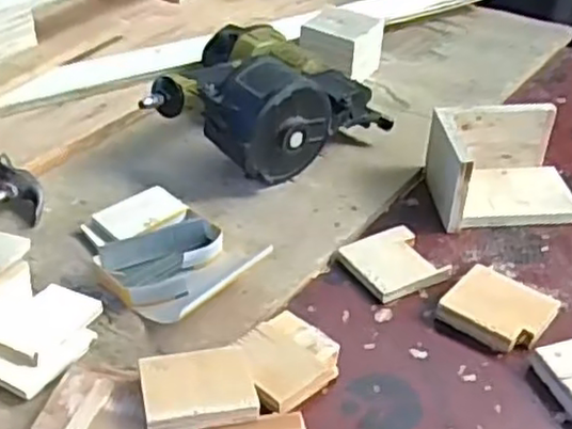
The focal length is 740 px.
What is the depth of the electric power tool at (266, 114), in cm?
90.7
